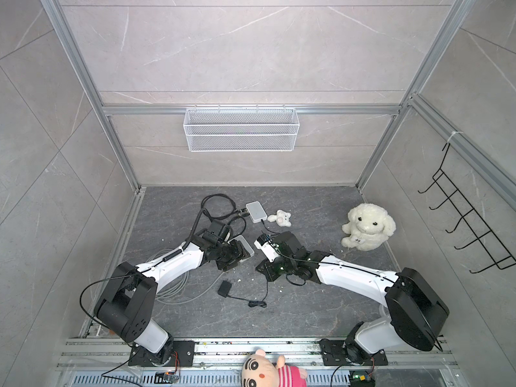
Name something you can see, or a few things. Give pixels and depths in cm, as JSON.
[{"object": "large coiled black cable", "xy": [210, 196], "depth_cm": 118.7}, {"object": "large white plush dog", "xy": [368, 228], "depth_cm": 86.9}, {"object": "white wire mesh basket", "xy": [240, 132], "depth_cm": 96.3}, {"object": "small white plush toy", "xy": [281, 218], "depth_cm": 105.2}, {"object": "pink striped cartoon doll", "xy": [261, 368], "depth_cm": 65.9}]
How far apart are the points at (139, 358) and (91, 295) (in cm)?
33.3
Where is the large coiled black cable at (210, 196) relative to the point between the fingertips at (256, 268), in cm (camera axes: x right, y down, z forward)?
-20.8, -27.6, 33.2
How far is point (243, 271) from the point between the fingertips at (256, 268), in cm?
9.6
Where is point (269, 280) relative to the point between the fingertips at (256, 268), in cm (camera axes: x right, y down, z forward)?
3.3, 1.2, -9.9
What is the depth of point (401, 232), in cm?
98.2
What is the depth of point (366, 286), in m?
0.504
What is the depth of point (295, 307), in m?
0.846
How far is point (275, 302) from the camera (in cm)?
85.6
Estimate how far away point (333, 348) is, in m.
0.756
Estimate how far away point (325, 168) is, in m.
1.191
